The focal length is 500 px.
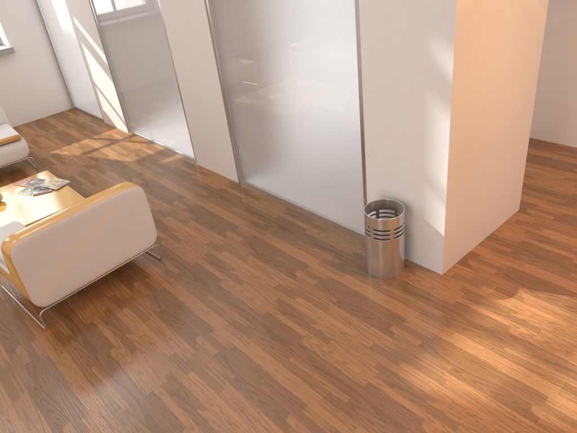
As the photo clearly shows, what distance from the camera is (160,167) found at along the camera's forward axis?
5.12 metres

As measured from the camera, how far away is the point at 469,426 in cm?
226

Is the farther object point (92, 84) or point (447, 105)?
point (92, 84)

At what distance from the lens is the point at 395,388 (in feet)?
8.14

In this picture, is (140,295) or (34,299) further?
(140,295)

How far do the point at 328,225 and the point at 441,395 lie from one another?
5.51ft

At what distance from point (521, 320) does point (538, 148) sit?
2.32 metres

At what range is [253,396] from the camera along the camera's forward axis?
8.34 feet

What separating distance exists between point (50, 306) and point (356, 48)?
2439mm

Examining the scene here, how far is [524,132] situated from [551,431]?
193 centimetres

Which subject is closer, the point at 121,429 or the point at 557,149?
the point at 121,429

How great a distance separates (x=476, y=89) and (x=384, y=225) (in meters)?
0.91

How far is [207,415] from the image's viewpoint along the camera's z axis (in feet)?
8.11

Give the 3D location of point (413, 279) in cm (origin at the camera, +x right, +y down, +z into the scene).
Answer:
(79, 40, 316)

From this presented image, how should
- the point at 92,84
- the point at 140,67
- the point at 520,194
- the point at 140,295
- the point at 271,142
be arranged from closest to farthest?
the point at 140,295, the point at 520,194, the point at 271,142, the point at 140,67, the point at 92,84

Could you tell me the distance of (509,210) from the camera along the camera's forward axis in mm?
3580

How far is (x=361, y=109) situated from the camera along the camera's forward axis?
122 inches

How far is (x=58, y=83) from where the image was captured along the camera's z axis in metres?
7.10

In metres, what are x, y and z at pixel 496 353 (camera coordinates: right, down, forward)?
(1.08, 0.71, 2.59)

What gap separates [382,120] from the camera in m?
2.99

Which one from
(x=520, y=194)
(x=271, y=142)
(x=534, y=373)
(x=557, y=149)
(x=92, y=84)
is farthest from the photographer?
(x=92, y=84)

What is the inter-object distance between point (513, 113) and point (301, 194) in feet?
5.35

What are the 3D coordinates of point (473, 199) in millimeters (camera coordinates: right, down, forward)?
(1154, -108, 3126)
